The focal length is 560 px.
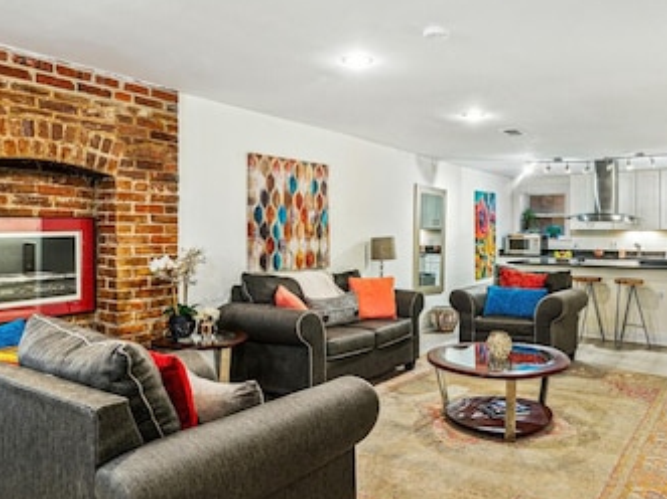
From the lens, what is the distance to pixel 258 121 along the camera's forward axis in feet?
15.9

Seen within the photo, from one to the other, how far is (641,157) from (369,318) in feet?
14.7

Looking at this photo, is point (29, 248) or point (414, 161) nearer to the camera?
point (29, 248)

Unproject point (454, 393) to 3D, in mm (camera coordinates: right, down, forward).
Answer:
(933, 1088, 4193)

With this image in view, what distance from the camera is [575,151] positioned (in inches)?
255

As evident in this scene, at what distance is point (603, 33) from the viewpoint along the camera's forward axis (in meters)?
2.63

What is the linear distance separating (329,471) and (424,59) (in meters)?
2.27

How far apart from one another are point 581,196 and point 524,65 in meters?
5.65

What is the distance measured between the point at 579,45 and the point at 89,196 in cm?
318

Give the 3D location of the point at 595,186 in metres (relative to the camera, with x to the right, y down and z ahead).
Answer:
(3.63, -0.88, 7.34)

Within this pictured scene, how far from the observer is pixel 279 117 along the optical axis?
4.99 metres

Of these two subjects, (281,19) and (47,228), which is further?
(47,228)

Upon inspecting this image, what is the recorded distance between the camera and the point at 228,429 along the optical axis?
1639 millimetres

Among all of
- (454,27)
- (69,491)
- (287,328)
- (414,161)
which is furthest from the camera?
(414,161)

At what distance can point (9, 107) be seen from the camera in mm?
3342

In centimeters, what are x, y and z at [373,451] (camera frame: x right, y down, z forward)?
(24, 112, 313)

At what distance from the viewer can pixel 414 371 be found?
4.87 meters

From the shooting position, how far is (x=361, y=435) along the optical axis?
6.60 ft

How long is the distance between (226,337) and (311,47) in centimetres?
208

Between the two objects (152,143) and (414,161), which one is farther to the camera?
(414,161)

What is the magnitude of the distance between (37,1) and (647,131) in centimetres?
491

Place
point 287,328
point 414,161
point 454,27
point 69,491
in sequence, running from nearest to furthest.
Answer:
1. point 69,491
2. point 454,27
3. point 287,328
4. point 414,161

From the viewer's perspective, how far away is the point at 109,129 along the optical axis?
381 centimetres
